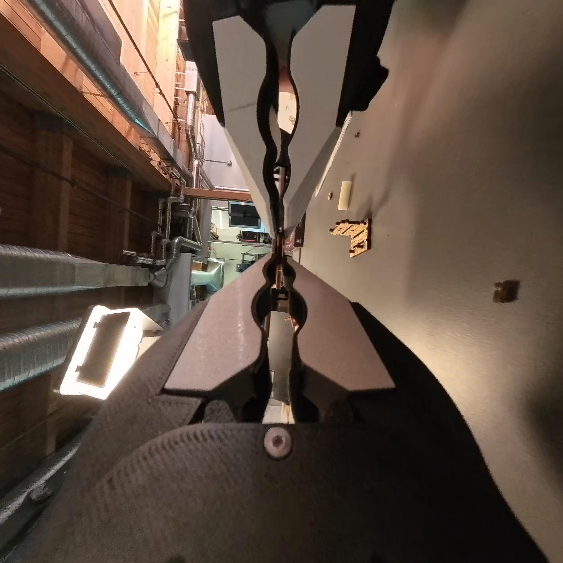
From the camera, how far is the small dark block seen at column 504, row 291? Roughly is fine. -> around 77 millimeters
how far away is the cream cylinder seen at column 344, row 195 from the camera in this shot
Roughly is fine. -> around 238 millimeters
camera to pixel column 475, row 281 distance pls
Roughly is fine. -> around 90 millimeters
What's the depth to pixel column 18, row 303? Roughly is fine. -> around 2573 millimeters
